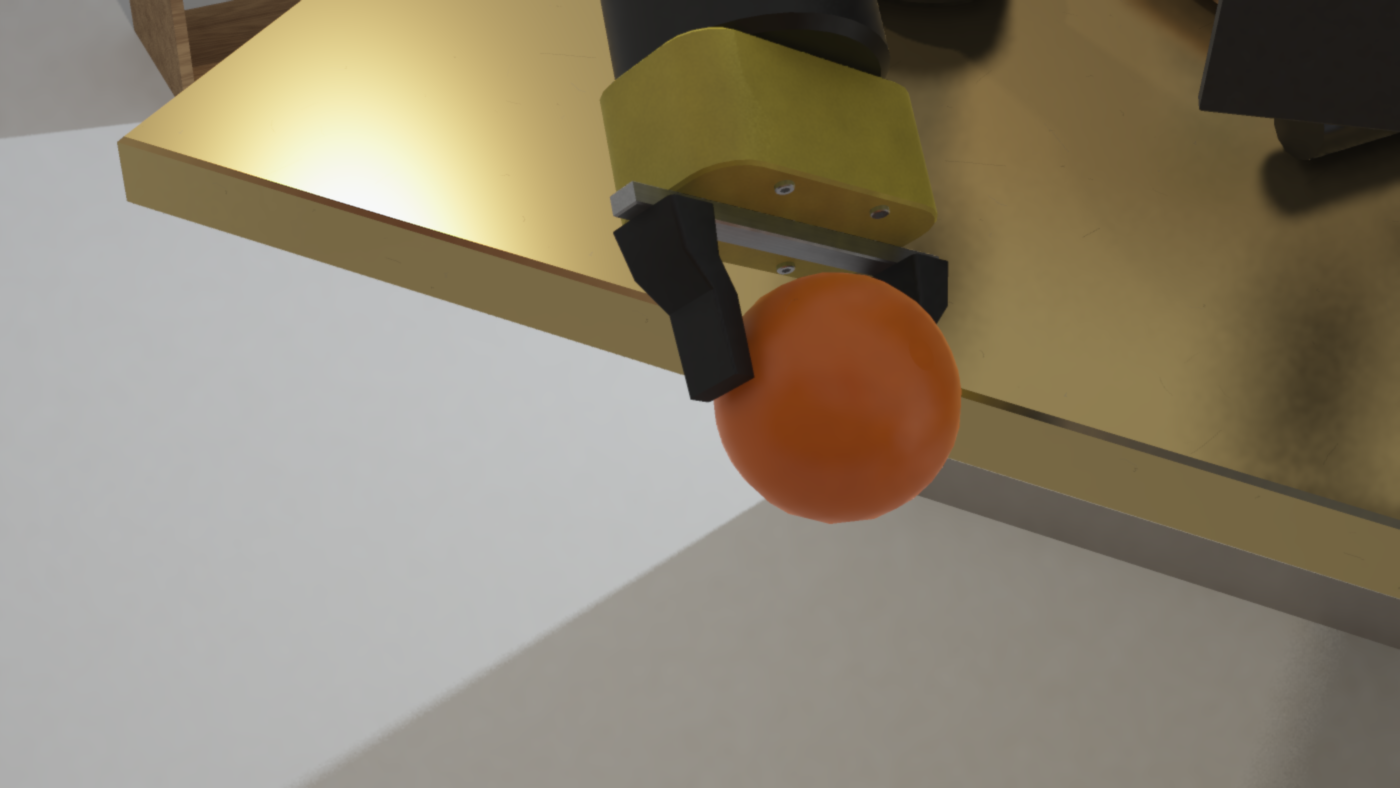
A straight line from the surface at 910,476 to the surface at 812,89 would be 10.1 centimeters long.
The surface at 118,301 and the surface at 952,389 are 174.9 centimeters apart.
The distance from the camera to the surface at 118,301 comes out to 210.3 centimeters.
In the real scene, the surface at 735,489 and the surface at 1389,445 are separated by 128.5 centimeters, point to point.
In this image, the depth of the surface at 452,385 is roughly 201.5 centimeters.
